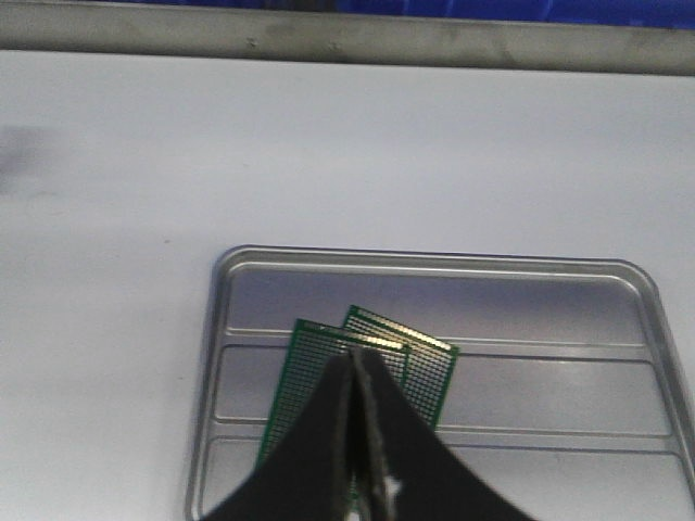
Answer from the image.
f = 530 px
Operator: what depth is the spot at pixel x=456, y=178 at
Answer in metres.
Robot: 0.336 m
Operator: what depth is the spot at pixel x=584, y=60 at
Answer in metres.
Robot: 0.384 m
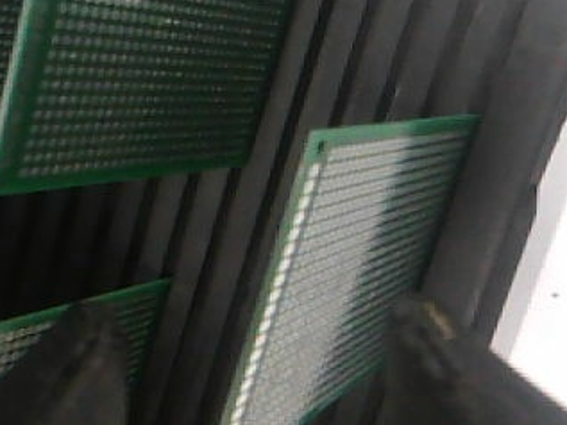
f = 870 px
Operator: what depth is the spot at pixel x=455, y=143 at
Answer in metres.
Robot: 0.189 m
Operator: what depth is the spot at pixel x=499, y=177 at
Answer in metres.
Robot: 0.194 m
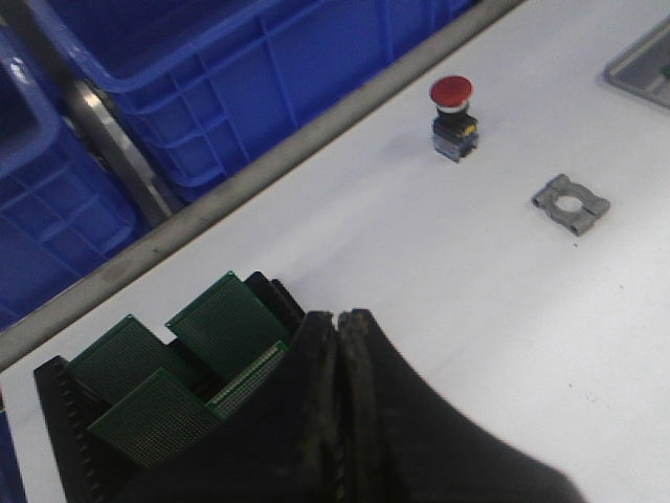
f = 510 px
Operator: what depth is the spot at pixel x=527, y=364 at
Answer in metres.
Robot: 0.383 m
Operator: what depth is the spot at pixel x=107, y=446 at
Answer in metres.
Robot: 0.344 m
